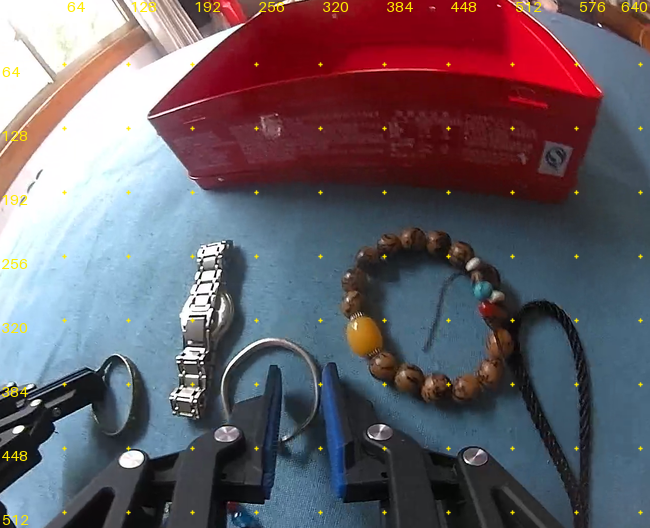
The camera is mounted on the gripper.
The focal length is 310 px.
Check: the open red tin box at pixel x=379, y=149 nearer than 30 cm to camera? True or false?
True.
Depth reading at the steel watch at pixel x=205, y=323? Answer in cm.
14.0 cm, roughly.
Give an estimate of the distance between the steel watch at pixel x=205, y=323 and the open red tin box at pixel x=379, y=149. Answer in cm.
They're about 11.9 cm apart.
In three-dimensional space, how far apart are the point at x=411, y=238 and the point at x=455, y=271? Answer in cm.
About 2.5 cm.
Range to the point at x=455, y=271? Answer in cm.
13.2 cm.
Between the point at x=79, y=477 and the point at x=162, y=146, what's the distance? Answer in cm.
Around 29.6 cm.
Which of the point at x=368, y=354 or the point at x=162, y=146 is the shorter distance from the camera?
The point at x=368, y=354 is closest.
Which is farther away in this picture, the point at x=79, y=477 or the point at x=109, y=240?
The point at x=109, y=240, it's more distant.
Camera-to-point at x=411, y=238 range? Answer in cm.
That's 13.6 cm.
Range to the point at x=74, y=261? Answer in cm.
The camera is 21.8 cm from the point at x=74, y=261.
